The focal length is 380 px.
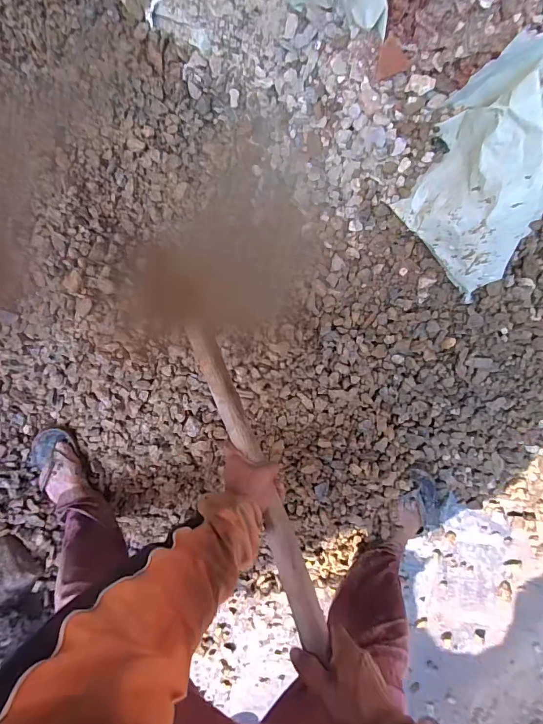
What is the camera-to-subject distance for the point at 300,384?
37.06 inches

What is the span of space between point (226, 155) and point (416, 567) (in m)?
1.173

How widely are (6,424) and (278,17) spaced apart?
1.040 m

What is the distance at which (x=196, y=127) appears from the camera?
817 mm

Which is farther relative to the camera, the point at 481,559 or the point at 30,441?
the point at 481,559

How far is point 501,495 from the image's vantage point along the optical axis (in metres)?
1.051

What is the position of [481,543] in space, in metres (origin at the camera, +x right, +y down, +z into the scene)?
(0.593, 0.513, 1.085)

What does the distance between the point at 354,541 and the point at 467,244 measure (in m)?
0.749

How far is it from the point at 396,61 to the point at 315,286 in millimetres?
418

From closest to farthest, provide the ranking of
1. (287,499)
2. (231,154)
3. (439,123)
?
(439,123), (231,154), (287,499)

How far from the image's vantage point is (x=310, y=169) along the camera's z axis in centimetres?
79.8

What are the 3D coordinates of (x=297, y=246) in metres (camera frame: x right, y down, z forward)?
(0.057, -0.256, 0.856)

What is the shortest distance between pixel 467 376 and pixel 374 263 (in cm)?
35.0

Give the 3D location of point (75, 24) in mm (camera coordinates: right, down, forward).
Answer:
(-397, -684, 780)

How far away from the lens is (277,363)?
0.816m

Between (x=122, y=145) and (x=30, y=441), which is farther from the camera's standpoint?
(x=30, y=441)

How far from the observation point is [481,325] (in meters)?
0.805

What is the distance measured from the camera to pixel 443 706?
3.633 feet

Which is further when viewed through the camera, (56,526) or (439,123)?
(56,526)

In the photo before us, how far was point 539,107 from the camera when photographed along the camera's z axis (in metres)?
0.559

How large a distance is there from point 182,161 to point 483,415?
3.004ft

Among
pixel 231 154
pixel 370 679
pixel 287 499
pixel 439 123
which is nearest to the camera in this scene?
pixel 370 679

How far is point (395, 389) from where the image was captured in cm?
94.8
